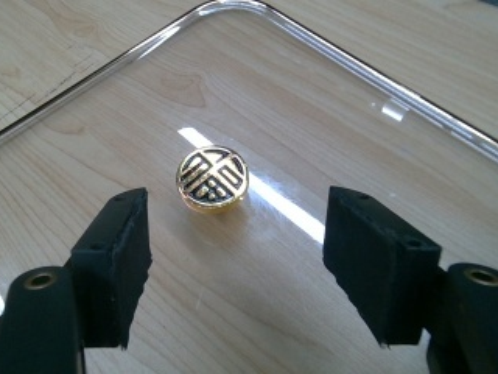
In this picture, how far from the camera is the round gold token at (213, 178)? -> 5.9in
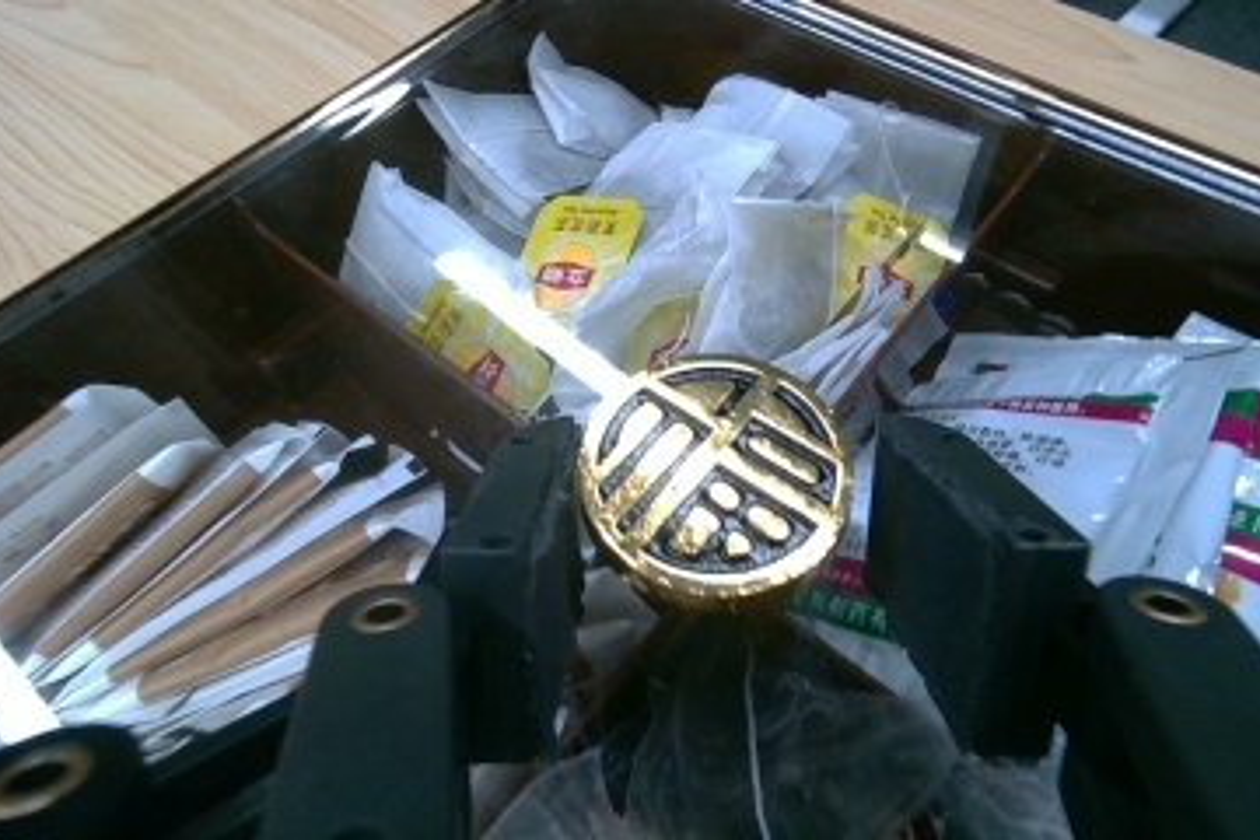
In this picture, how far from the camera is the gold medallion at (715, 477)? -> 3.6in
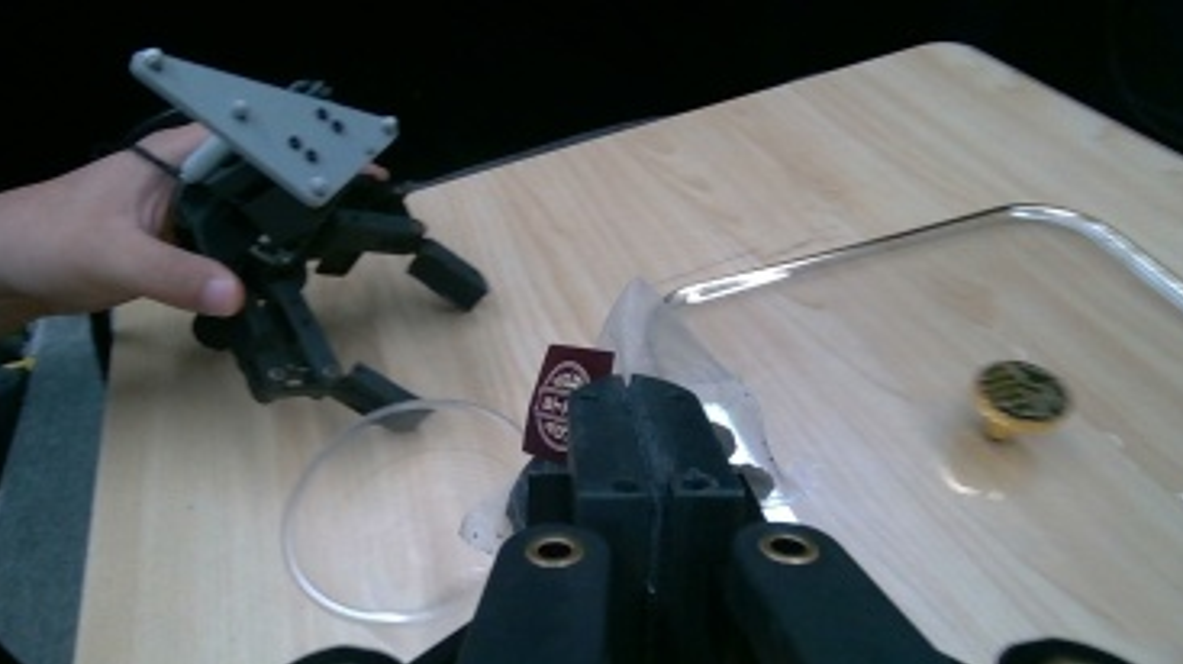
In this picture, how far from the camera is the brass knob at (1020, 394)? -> 10.4in
